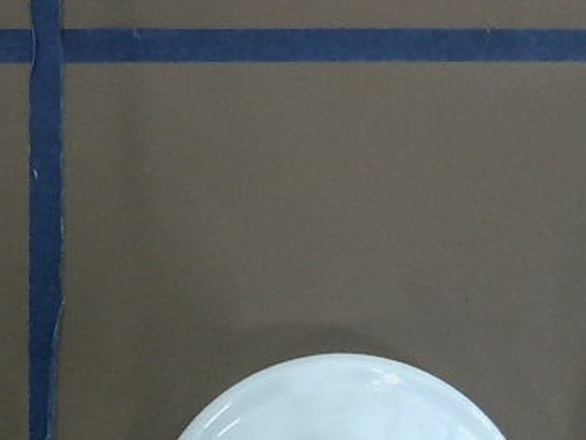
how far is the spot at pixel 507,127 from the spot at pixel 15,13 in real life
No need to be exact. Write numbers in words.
One hundred fifty-five millimetres

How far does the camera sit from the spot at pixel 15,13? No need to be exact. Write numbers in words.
Two hundred twenty-six millimetres

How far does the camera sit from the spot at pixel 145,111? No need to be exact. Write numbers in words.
Two hundred twenty-nine millimetres

